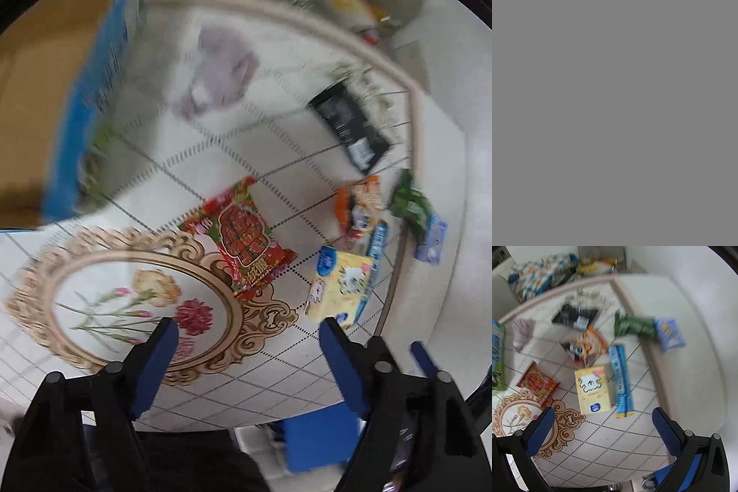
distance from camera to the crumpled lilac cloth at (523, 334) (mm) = 274
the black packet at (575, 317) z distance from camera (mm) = 276
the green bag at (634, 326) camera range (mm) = 258
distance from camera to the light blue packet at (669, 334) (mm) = 276
